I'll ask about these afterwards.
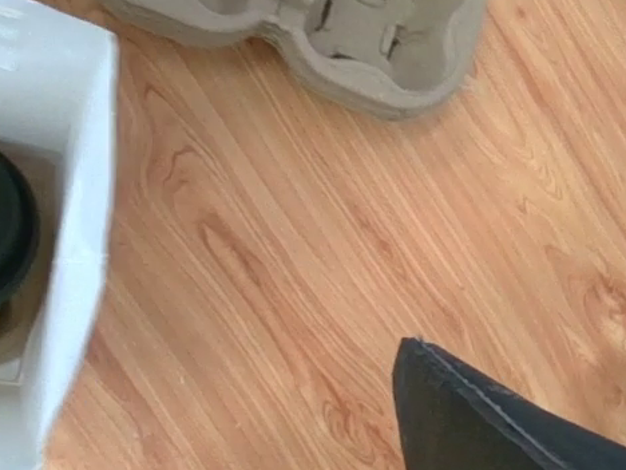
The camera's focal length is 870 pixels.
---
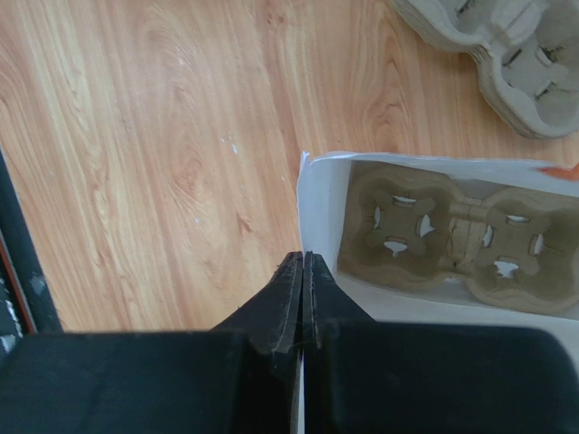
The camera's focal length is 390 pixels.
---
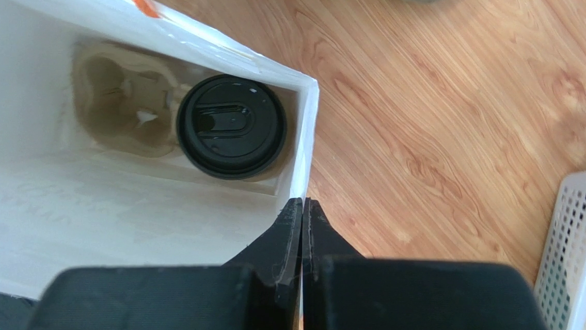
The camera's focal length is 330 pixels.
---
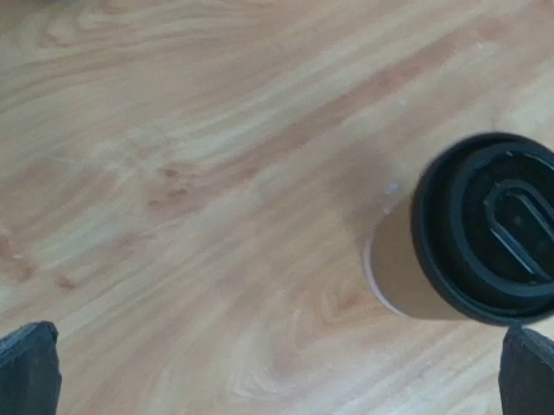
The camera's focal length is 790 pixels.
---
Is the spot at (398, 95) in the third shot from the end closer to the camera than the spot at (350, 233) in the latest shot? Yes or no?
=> yes
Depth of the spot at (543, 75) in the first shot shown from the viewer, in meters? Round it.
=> 0.58
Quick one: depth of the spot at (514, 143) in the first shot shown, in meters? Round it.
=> 0.57
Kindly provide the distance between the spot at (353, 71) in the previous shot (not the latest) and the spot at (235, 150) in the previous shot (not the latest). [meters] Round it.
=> 0.18
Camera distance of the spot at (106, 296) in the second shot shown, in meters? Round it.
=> 0.40
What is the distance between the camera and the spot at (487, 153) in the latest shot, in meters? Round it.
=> 0.35
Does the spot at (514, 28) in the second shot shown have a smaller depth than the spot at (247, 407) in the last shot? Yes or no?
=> yes
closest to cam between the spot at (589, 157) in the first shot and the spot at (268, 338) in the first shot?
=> spot at (268, 338) in the first shot
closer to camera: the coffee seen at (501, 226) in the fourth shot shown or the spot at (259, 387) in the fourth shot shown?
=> coffee seen at (501, 226) in the fourth shot shown
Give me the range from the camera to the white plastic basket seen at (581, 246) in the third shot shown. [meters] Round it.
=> 0.32
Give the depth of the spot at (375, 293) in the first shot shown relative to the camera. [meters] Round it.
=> 0.53
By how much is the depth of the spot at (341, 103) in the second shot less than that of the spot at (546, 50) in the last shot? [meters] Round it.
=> 0.14
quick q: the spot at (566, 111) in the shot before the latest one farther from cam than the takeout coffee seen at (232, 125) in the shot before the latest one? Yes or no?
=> yes
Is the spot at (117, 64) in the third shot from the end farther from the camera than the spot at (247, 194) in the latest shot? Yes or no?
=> no
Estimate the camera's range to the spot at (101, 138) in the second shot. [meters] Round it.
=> 0.37
